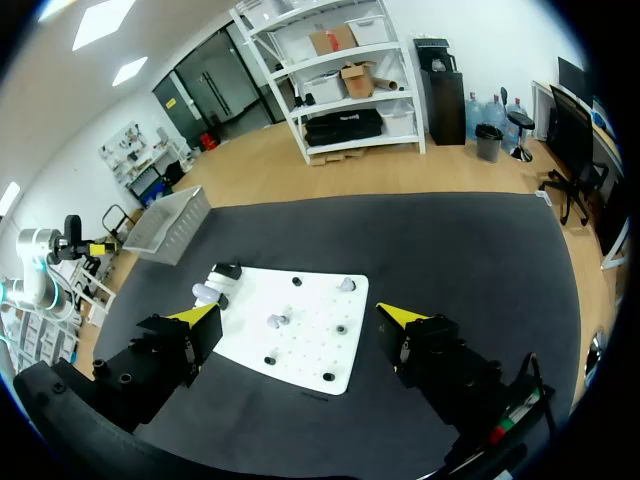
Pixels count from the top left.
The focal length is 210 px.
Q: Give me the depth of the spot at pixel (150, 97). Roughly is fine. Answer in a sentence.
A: I'd estimate 2.9 metres.
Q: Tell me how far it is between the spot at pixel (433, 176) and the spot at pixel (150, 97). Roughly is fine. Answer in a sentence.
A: My estimate is 5.2 metres.
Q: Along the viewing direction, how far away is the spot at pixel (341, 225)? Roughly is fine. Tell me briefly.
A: Close to 0.4 metres.
